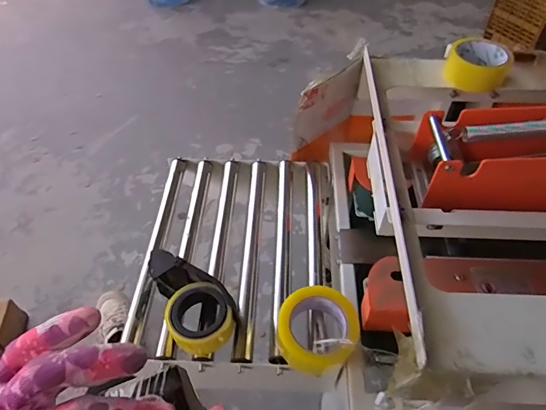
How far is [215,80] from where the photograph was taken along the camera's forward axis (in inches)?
82.33

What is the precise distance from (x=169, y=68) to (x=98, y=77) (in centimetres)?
38.0

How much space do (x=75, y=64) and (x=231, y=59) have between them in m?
0.850

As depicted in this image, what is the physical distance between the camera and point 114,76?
7.053 feet

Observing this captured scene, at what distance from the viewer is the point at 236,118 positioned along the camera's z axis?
2.001 metres

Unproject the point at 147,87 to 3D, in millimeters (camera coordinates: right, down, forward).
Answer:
(-617, -579, 2056)

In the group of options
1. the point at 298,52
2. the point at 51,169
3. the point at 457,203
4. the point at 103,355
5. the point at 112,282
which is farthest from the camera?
the point at 298,52

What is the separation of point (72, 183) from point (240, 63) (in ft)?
3.525

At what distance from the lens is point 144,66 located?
216.6cm

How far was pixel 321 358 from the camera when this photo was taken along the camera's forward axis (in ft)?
1.796

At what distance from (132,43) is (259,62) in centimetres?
76.5

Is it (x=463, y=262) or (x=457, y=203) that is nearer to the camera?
(x=457, y=203)

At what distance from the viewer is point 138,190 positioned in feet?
5.500

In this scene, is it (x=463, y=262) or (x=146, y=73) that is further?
(x=146, y=73)

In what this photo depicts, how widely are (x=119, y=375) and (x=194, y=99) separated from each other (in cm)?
191.7

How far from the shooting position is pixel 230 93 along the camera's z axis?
6.689ft

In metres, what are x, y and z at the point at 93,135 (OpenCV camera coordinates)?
(-0.786, -0.304, 1.829)

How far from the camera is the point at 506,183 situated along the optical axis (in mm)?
518

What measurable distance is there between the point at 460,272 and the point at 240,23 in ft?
7.625

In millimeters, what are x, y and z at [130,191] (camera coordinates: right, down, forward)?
(-566, -53, 1660)

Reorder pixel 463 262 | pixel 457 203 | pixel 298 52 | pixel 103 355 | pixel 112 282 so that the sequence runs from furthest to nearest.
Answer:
pixel 298 52, pixel 112 282, pixel 463 262, pixel 457 203, pixel 103 355

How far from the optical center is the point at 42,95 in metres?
2.073

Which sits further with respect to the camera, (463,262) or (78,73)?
(78,73)
